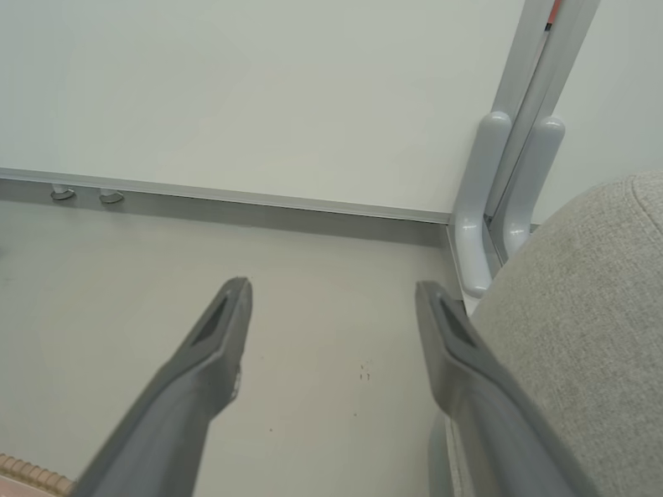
<question>The point at x=492, y=214 further away than the wall near x=202, y=66? Answer yes or no.</question>
<answer>Yes.</answer>
<question>Please compute the straight-line distance between the point at x=268, y=305 and the point at x=289, y=267. Roughly is fine.</question>
<answer>About 8 cm.</answer>
<question>quick check: the point at x=268, y=305 or the point at x=85, y=377 closer to cam?</question>
<answer>The point at x=85, y=377.</answer>
<question>please estimate depth for the point at x=601, y=155
Roughly is fine.</question>
<answer>About 55 cm.</answer>
